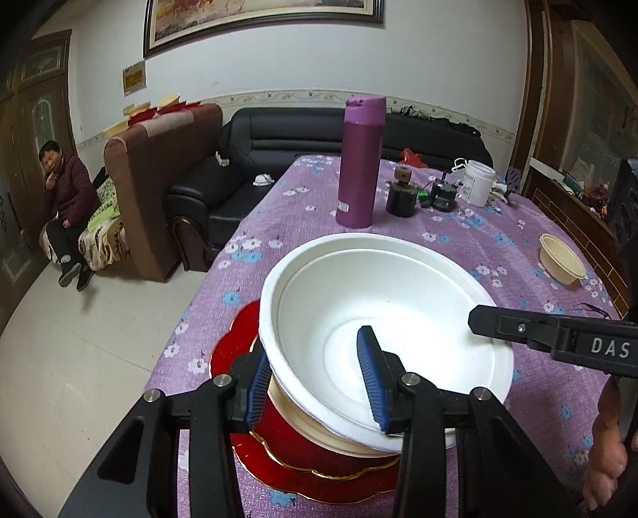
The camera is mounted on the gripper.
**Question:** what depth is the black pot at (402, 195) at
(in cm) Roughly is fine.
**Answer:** 44 cm

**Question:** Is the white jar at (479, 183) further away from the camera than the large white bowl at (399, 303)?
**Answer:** Yes

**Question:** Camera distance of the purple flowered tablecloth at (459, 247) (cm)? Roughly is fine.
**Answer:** 39 cm

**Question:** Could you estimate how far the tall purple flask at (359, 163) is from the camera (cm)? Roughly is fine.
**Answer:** 35 cm

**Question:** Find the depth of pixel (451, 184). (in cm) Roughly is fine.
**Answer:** 49 cm

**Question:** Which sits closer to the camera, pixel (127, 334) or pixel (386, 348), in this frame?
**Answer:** Pixel (386, 348)

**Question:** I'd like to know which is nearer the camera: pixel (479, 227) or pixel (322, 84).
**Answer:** Pixel (479, 227)

